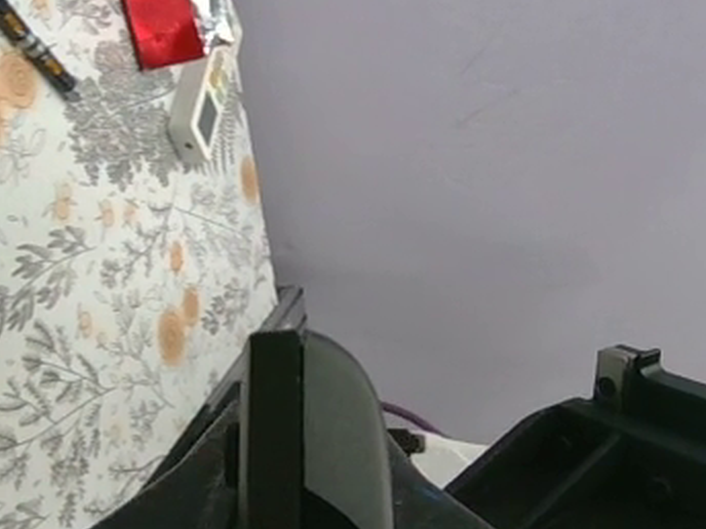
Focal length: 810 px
Estimate the real-world distance between the point at (487,144) and the point at (179,85). [meters]
0.293 metres or so.
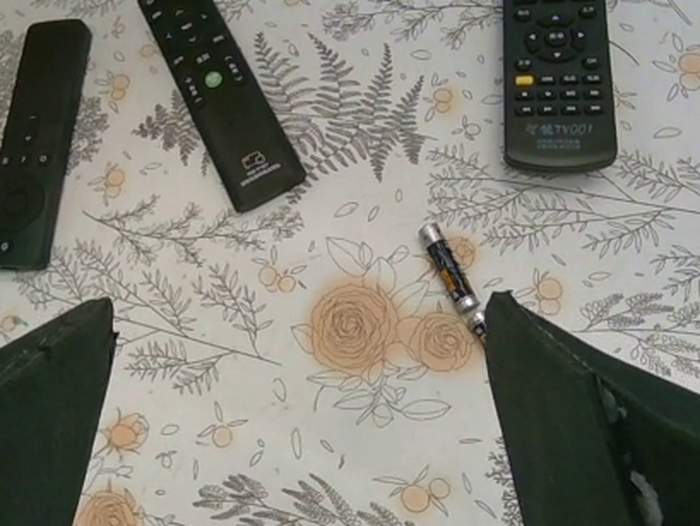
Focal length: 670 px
Estimate the real-world distance between the point at (187,110) and the point at (320,11). [meters]
0.091 metres or so.
